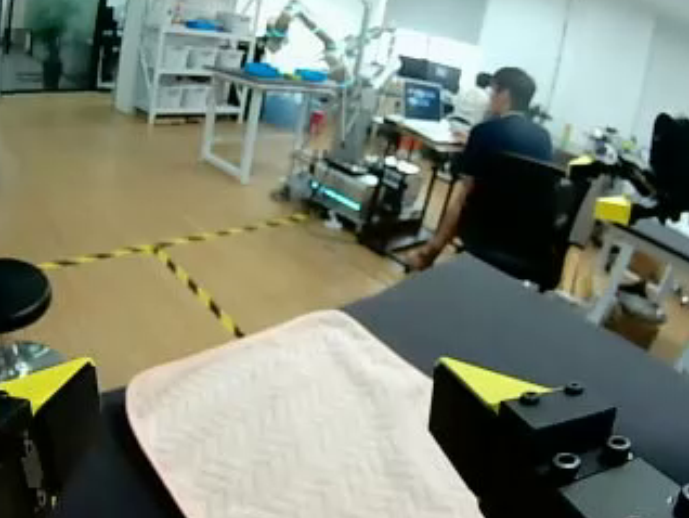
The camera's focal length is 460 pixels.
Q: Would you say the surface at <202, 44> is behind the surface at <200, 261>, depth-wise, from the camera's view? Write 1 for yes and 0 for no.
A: 1
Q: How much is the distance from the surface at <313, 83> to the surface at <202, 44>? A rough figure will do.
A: It's about 1.4 m.
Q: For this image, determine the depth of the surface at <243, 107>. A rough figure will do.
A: It's roughly 4.1 m from the lens.
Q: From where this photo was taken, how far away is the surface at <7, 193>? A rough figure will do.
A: I'd say 2.0 m.
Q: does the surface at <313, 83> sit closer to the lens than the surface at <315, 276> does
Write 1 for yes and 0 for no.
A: 0
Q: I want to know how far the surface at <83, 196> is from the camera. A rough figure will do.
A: 2.3 m from the camera.
